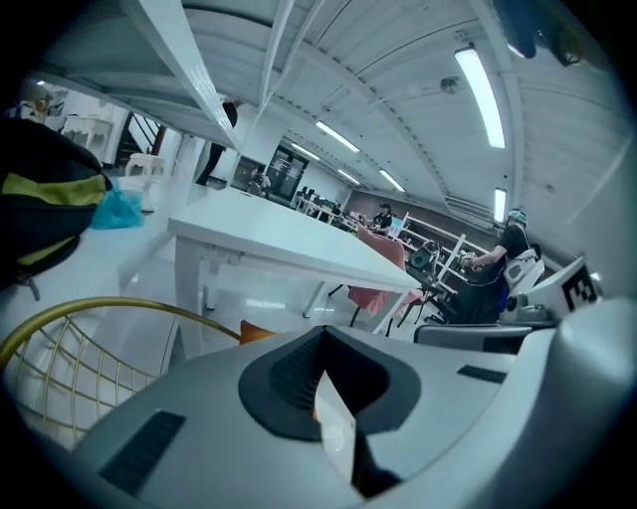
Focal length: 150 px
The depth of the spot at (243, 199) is 510 mm.
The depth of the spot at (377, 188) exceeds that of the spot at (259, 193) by 3389 mm.
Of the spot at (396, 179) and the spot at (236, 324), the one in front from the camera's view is the spot at (236, 324).
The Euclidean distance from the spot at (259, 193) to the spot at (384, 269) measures 1792 mm.
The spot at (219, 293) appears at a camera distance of 964 mm.
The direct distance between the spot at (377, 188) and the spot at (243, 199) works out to 5651 mm.
